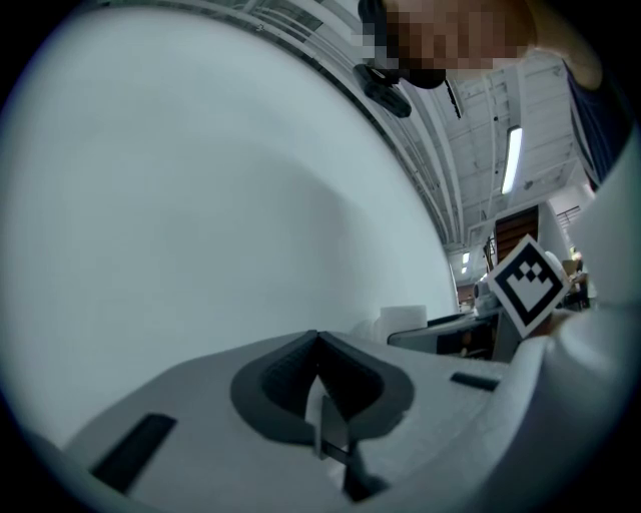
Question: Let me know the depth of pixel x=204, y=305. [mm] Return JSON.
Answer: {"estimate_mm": 89}

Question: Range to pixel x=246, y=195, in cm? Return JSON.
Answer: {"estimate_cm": 13.0}

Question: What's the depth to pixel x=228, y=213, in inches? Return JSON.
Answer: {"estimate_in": 4.5}

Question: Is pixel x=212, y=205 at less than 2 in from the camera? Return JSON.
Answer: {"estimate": false}

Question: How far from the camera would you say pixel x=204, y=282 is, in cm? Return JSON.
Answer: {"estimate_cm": 9.3}

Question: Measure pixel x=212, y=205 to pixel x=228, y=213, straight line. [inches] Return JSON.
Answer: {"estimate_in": 0.6}

